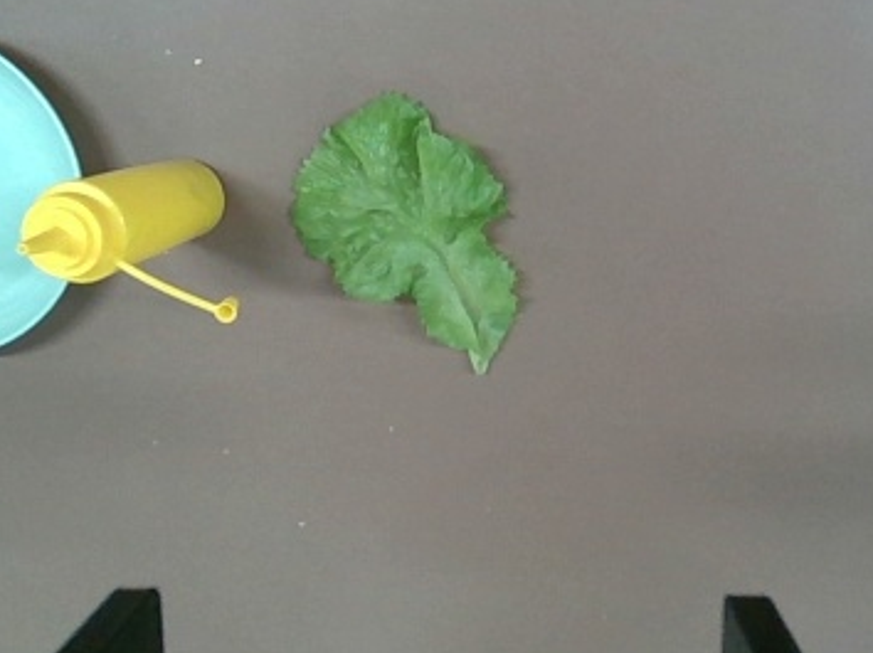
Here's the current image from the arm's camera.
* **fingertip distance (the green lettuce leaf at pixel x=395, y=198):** 40.8 centimetres
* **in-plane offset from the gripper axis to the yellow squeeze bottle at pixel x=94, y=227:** 17.5 centimetres to the left and 4.8 centimetres up
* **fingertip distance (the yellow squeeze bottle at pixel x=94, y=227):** 32.7 centimetres
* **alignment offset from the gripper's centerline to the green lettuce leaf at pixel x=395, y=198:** 5.4 centimetres to the left and 5.6 centimetres up
